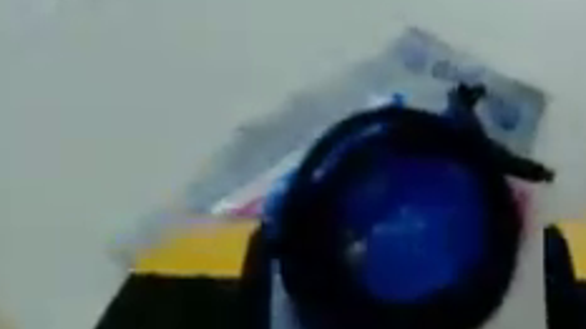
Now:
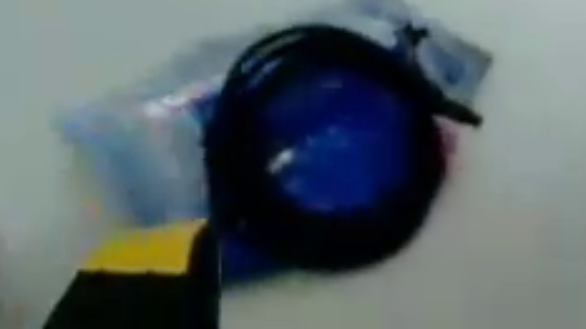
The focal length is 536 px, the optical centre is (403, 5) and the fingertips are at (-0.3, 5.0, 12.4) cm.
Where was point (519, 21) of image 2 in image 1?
[555, 32]
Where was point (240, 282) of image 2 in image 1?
out of view
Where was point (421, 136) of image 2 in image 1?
[495, 204]
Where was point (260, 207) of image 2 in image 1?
[340, 303]
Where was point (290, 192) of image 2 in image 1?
[370, 283]
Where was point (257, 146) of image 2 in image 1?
[328, 239]
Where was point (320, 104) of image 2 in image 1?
[386, 182]
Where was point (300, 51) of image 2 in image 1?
[352, 124]
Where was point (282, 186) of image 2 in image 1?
[360, 278]
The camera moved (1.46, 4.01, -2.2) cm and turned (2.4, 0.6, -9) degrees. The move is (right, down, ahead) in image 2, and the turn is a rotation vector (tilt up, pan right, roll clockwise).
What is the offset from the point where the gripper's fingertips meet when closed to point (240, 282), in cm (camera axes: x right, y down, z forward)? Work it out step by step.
Same point in image 1: out of view, so can't triangulate
Depth by eye ≈ 19.6 cm
Right of the camera ≈ -6.9 cm
Down from the camera ≈ 11.7 cm
From the fingertips = (right, down, depth) − fingertips = (-6.9, 11.7, 19.6) − (-0.3, 5.0, 12.4) = (-6.6, 6.7, 7.2) cm
Between the fingers? no
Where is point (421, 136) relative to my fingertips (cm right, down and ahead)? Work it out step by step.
Same point in image 1: (495, 204)
Lens distortion: too large to triangulate
Depth by eye ≈ 24.6 cm
Right of the camera ≈ 0.8 cm
Down from the camera ≈ 6.2 cm
From the fingertips = (right, down, depth) − fingertips = (0.8, 6.2, 24.6) − (-0.3, 5.0, 12.4) = (1.1, 1.2, 12.2) cm
Between the fingers? no
